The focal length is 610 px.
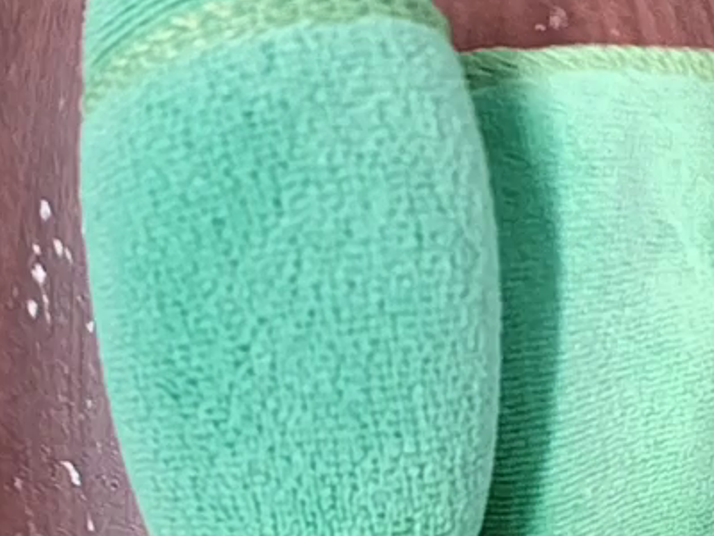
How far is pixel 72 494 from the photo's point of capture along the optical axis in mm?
124

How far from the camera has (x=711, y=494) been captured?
0.084 m

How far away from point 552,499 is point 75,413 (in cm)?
10.2

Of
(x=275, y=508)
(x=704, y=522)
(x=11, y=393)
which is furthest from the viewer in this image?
(x=11, y=393)

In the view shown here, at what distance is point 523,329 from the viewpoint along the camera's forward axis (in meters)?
0.086

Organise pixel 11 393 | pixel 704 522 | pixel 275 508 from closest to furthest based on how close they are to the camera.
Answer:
pixel 275 508 → pixel 704 522 → pixel 11 393

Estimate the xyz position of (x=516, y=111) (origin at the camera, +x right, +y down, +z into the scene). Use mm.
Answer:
(25, -24, 89)

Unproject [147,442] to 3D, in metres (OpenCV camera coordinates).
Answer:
(-0.022, 0.018, 0.058)

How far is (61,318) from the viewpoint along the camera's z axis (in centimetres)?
12.7

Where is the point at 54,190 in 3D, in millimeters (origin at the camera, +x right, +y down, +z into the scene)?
(-70, -19, 129)

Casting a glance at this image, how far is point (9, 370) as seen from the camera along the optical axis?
129mm

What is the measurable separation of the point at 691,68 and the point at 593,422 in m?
0.062

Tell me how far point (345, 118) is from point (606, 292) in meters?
0.052

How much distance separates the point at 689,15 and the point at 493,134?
0.062 metres

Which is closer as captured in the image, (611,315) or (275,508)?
(275,508)

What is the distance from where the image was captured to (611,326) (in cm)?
8.6

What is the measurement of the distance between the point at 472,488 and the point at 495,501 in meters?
0.028

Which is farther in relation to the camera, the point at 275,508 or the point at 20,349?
the point at 20,349

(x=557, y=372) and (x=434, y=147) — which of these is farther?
(x=557, y=372)

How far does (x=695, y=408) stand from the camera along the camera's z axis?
3.33 inches

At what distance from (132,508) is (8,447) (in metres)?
0.038

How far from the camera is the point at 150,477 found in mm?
58

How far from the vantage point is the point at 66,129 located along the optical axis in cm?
12.9
